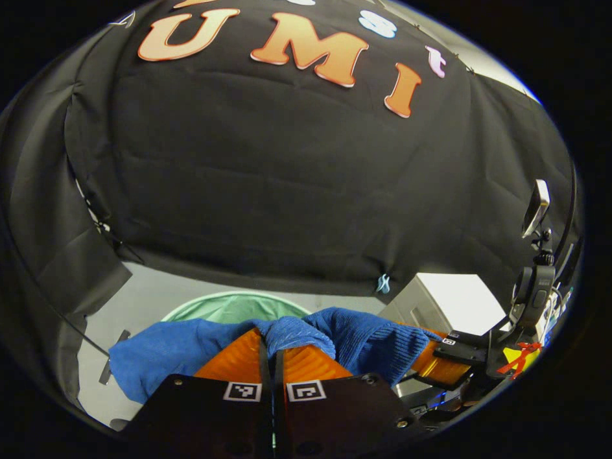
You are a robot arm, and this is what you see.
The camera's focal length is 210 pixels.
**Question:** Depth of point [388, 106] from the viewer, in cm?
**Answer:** 52.5 cm

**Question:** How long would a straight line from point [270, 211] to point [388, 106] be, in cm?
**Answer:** 60.9 cm

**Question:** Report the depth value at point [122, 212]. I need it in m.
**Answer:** 0.647 m

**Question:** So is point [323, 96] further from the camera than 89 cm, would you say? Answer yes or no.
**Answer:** no

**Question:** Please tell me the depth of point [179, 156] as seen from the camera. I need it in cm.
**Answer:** 57.1 cm

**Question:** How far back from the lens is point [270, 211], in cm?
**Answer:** 75.8 cm

